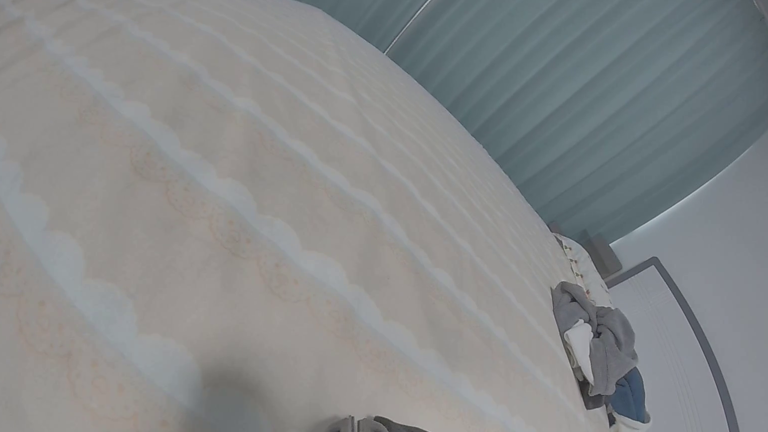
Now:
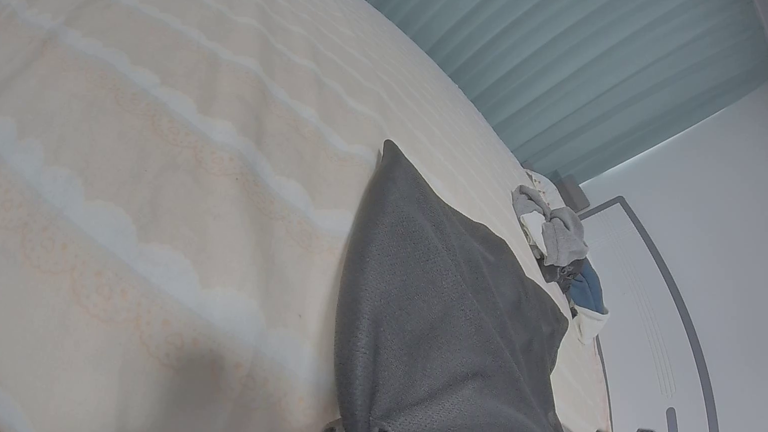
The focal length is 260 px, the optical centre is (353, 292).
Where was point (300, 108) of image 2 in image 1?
[157, 362]
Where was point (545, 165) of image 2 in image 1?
[572, 224]
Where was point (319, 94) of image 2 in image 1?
[227, 277]
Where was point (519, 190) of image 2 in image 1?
[561, 288]
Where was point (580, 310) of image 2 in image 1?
[619, 419]
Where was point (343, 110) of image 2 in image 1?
[281, 306]
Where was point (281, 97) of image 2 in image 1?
[115, 340]
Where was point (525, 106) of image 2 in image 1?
[552, 163]
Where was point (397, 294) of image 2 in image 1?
out of view
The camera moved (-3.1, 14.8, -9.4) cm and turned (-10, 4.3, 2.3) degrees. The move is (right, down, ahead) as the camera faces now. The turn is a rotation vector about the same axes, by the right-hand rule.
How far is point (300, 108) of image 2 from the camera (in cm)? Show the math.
In image 1: (157, 362)
Lens distortion: too large to triangulate
Estimated depth ≈ 16.4 cm
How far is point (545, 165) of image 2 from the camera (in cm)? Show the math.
In image 1: (572, 224)
Lens distortion: too large to triangulate
Estimated depth ≈ 137.6 cm
